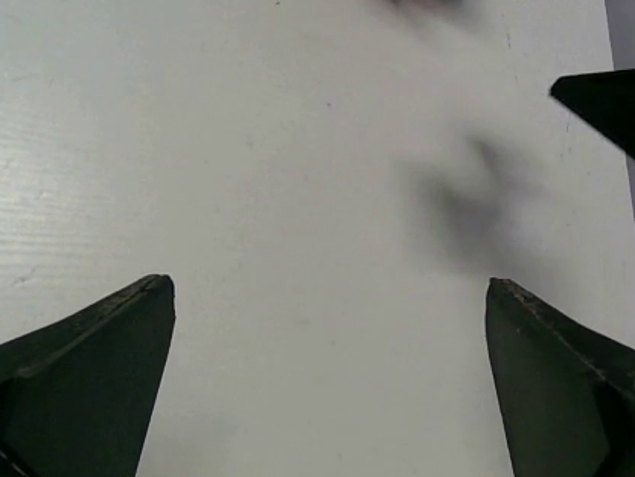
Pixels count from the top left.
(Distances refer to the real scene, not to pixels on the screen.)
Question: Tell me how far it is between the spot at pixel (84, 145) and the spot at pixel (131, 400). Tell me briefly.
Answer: Best guess: 0.165 m.

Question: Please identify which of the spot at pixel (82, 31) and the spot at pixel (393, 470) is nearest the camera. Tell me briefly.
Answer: The spot at pixel (82, 31), I think.

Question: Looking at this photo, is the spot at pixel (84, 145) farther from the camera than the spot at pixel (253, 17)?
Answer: no

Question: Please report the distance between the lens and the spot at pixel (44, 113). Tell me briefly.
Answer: That's 0.251 m.

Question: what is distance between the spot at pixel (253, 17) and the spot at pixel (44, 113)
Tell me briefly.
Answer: I get 0.135 m.

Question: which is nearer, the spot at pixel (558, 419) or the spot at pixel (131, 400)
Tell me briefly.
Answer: The spot at pixel (558, 419), it seems.

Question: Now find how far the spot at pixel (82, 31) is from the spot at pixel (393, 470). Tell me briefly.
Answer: They're about 0.293 m apart.

